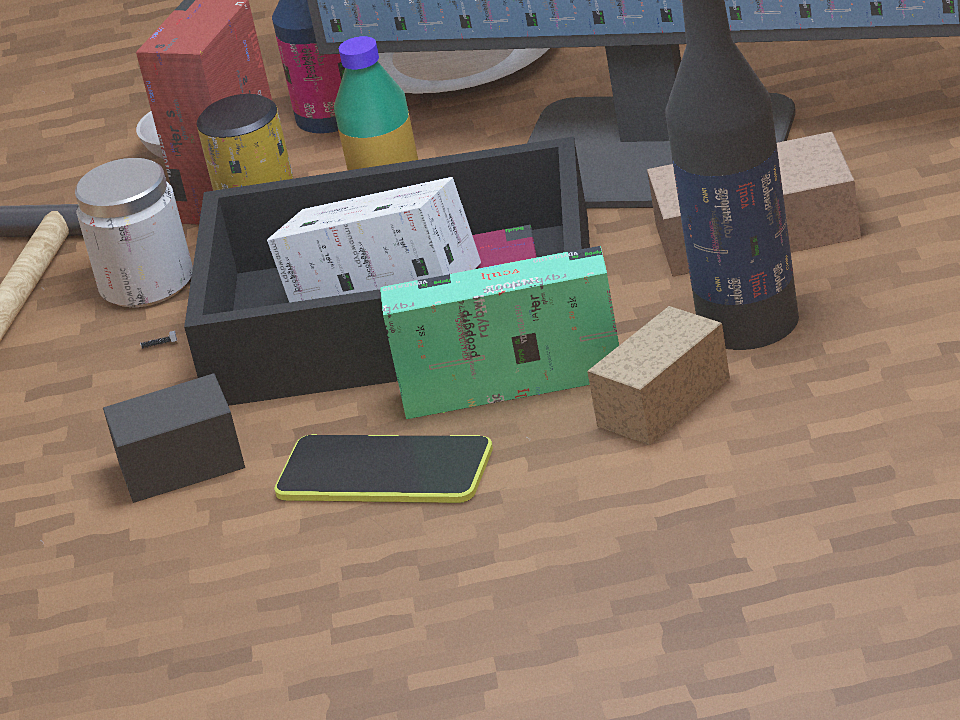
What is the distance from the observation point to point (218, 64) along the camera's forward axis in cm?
237.3

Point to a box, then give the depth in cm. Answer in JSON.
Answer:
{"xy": [374, 242], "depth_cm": 220.5}

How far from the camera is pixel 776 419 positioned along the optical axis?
2.076 m

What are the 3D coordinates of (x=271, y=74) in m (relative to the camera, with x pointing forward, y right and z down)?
(2.657, -0.190, -0.260)

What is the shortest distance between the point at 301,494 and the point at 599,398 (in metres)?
0.224

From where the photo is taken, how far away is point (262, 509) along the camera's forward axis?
82.31 inches

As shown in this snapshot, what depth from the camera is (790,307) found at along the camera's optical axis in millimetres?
2157

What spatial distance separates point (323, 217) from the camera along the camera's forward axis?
2.246 meters

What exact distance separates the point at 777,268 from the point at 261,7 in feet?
2.689

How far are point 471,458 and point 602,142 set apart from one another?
44.0cm

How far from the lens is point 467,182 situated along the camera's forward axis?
2320 millimetres

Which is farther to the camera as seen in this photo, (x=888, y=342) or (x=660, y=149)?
(x=660, y=149)

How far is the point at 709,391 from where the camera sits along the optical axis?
211.2 centimetres

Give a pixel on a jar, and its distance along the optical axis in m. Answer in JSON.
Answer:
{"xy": [133, 232], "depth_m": 2.309}

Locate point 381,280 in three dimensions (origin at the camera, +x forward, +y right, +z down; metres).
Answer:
(2.216, -0.075, -0.060)

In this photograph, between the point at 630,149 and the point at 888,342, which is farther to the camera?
the point at 630,149

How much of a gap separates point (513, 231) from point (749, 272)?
24.5cm

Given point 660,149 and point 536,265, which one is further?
point 660,149

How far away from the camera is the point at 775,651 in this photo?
186.5 cm
